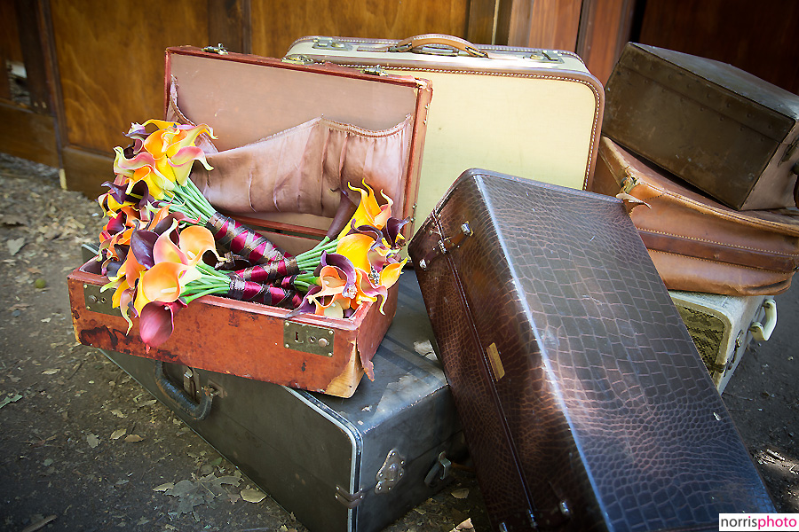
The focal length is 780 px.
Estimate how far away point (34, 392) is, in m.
1.248
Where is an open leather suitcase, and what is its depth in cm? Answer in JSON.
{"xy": [297, 163], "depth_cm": 118.2}
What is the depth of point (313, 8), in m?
1.577
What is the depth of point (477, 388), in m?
0.997
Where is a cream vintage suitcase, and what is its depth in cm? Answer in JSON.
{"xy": [486, 105], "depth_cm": 128.3}
